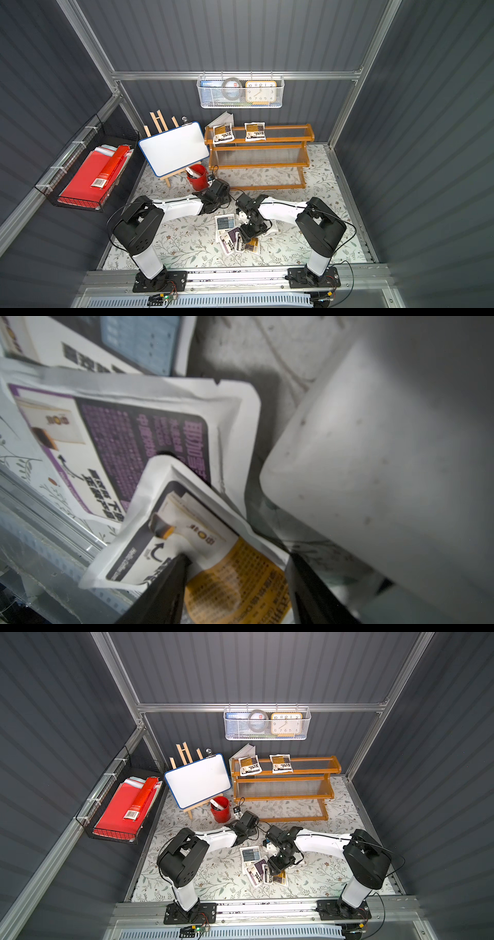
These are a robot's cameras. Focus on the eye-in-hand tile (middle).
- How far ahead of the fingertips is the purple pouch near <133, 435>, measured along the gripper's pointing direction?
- 0.009 m.
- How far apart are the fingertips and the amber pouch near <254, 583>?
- 0.011 m.
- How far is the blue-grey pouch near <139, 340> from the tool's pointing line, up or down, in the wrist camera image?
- Up: 0.097 m.
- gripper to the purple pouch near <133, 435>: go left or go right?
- Left.
